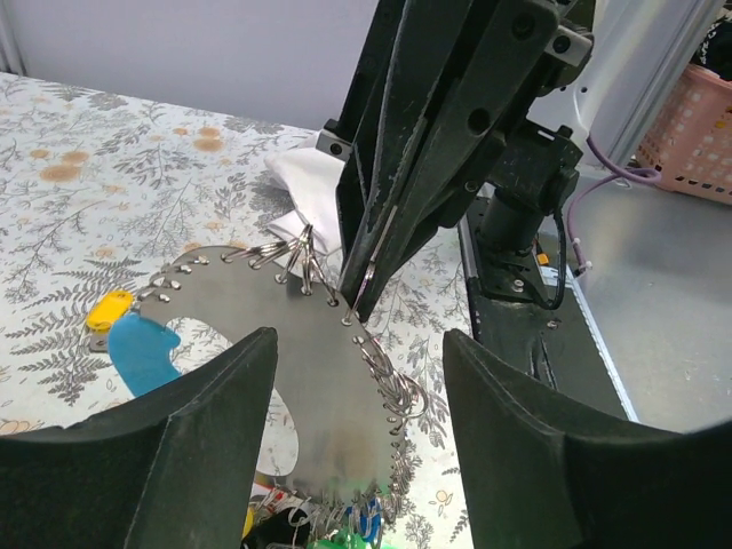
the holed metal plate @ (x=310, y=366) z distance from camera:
6.1 inches
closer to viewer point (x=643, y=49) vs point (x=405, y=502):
point (x=405, y=502)
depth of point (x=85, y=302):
14.4 inches
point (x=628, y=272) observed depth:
21.0 inches
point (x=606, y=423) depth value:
2.9 inches
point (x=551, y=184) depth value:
16.5 inches
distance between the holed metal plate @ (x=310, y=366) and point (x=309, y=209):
14.3 inches
